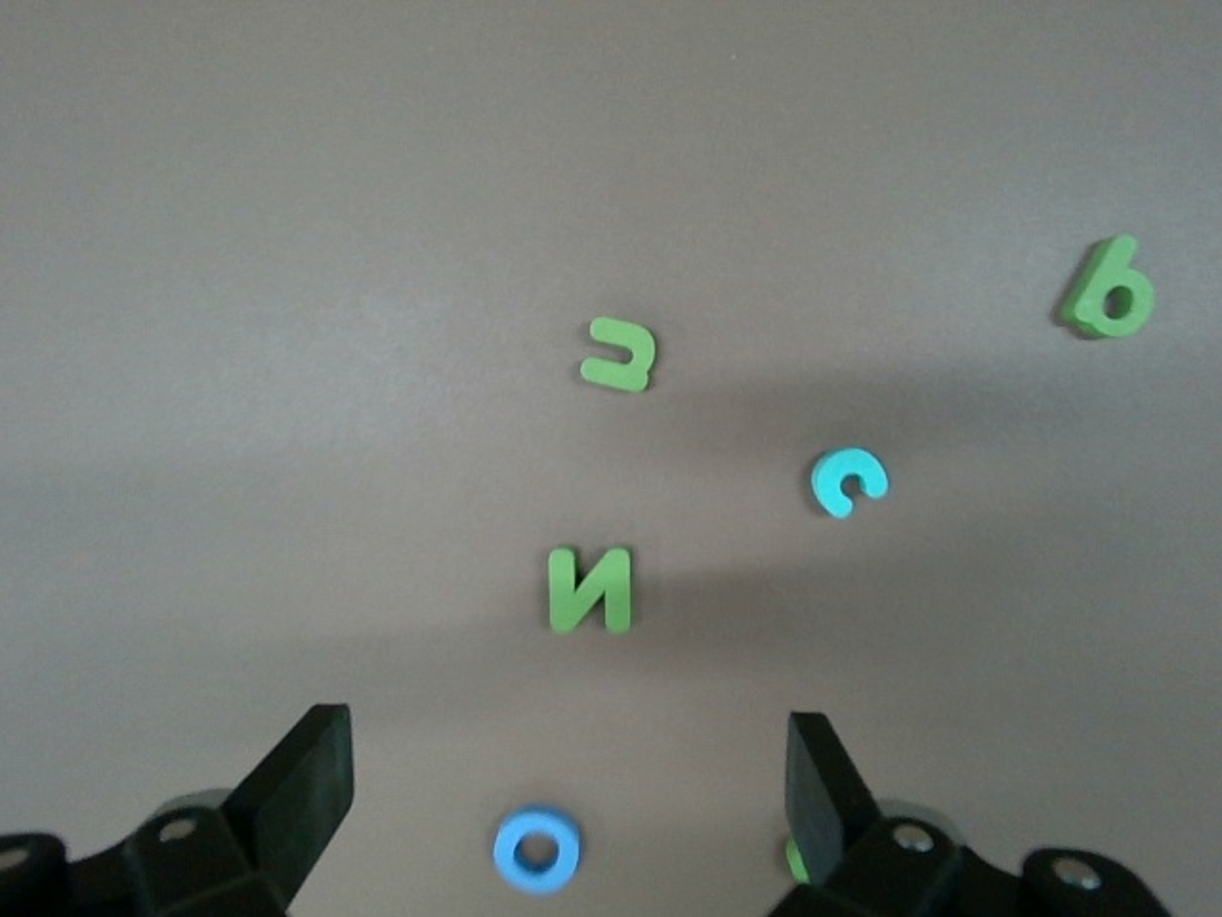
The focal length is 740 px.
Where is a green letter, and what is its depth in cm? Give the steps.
Position in the image: (608, 583)
Edge pixels: (551, 592), (631, 589)
Apparent size = √((631 − 551)² + (592 − 589)²) = 80 px
Actual size ≈ 3.0 cm
Distance = focal length × actual size ÷ apparent size = 740 × 3.0 ÷ 80 = 27.8 cm
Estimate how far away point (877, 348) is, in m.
0.269
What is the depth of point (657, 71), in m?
0.260
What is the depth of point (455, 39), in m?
0.259
